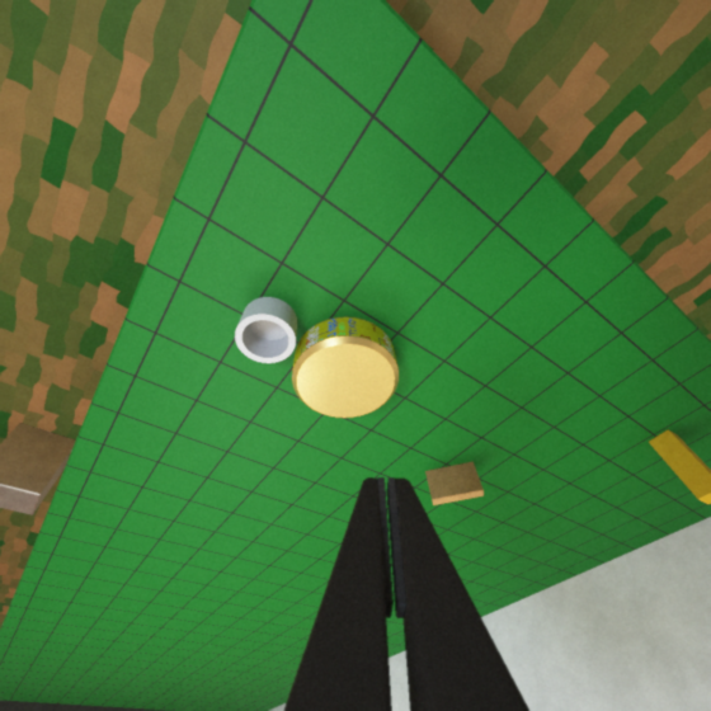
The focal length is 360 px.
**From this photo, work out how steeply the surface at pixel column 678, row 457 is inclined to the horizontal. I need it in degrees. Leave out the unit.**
90

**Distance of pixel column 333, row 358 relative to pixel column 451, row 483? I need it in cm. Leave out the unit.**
22.6

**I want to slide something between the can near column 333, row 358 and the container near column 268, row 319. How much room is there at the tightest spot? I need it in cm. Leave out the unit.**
0.6

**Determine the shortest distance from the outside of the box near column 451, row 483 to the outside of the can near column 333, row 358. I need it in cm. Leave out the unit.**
15.0

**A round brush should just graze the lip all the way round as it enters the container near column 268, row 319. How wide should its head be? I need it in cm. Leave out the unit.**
3.4

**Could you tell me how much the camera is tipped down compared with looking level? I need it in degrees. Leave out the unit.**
53

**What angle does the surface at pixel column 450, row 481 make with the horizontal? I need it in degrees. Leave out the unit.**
90

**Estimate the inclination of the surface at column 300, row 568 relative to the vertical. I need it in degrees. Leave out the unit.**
90

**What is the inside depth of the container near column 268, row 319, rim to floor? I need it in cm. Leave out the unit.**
2.3

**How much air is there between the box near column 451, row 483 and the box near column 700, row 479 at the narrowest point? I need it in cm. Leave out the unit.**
19.5

